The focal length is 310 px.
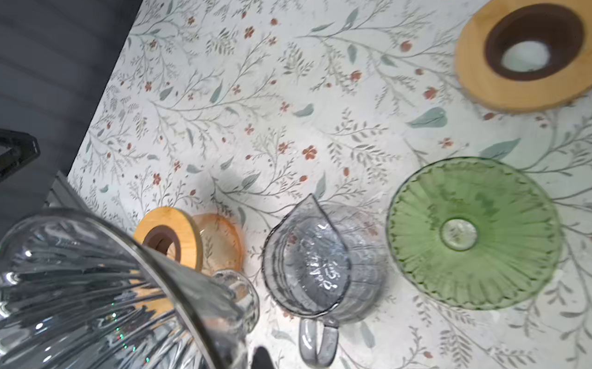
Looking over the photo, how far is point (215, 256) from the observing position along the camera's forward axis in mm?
399

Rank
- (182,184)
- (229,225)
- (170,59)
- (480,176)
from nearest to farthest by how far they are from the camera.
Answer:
1. (480,176)
2. (229,225)
3. (182,184)
4. (170,59)

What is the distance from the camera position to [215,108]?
44.3 cm

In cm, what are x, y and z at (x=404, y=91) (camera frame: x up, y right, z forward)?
(8.9, 10.5, 34.5)

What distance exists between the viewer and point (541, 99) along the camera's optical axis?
0.278 metres

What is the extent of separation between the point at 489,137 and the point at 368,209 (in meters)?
0.118

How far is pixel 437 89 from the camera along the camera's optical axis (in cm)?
33.3

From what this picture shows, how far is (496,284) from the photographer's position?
23.5 centimetres

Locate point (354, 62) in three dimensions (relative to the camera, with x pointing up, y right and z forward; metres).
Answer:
(0.129, 0.061, 0.371)

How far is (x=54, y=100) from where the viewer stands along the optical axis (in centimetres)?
53.5

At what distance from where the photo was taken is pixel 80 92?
567 millimetres

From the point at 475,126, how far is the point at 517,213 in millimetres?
102

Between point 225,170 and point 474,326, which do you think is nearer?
point 474,326

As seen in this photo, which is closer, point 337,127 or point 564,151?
point 564,151

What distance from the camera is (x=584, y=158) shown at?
0.935 ft

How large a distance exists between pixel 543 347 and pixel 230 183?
328 mm

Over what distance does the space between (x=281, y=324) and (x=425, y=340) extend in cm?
14.1

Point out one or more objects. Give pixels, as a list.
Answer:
- clear ribbed glass dripper [99, 338]
- green glass dripper [474, 233]
